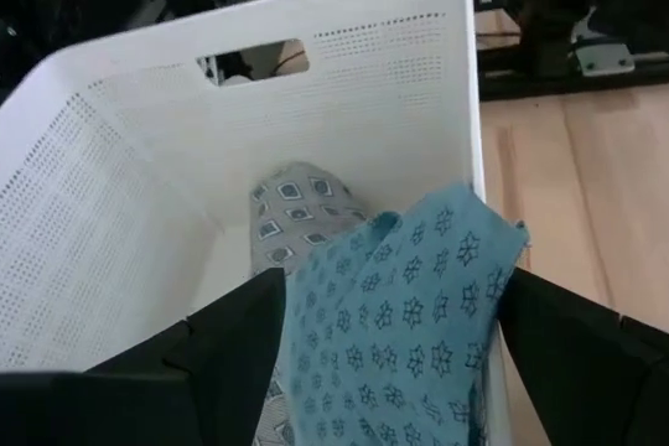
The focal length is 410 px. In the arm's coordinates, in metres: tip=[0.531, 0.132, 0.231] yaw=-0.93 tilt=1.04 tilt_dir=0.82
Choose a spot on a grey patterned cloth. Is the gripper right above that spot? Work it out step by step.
Grey patterned cloth: pixel (301, 191)
Spot straight below the gripper: (469, 437)
Offset right in the picture ≈ -0.098 m
Offset up in the picture ≈ 0.164 m
Picture right, in the arm's axes = (cos(yaw), sin(yaw)) = (cos(-0.93), sin(-0.93)) = (0.598, -0.802)
Picture up, in the arm's axes = (-sin(yaw), cos(yaw)) = (0.802, 0.598)
Move = offset right × picture right + offset up × picture up = -0.098 × (0.598, -0.802) + 0.164 × (0.802, 0.598) = (0.073, 0.177) m
Goal = tip + move = (0.531, 0.132) + (0.073, 0.177) = (0.604, 0.309) m
Distance to move = √(0.073² + 0.177²) = 0.191 m
Lined up (within 0.02 m)? 0.191 ≥ 0.02, so no
